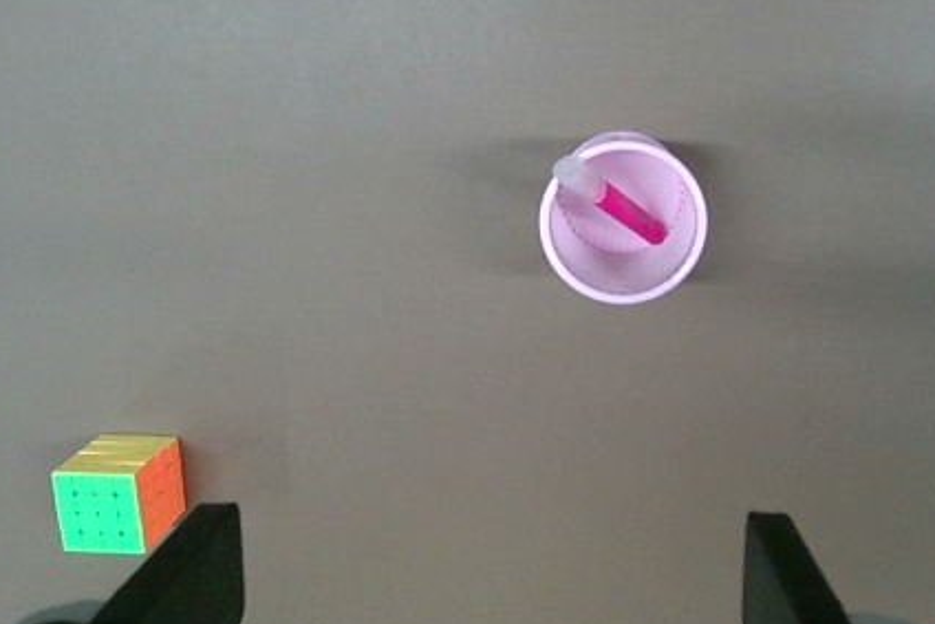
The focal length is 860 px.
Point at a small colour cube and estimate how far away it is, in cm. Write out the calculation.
Location: (122, 499)
Edges: (117, 435), (117, 552)
Size in the image = 552 - 435 = 117 px
Real size ≈ 8.2 cm
Depth = focal length · real size / size in the image = 860 · 8.2 / 117 = 60.3 cm
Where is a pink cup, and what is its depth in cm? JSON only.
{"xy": [596, 252], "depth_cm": 55.4}
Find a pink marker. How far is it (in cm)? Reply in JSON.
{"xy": [576, 175], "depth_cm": 44.7}
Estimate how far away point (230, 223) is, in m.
0.583
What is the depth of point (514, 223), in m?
0.568
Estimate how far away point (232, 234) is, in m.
0.584
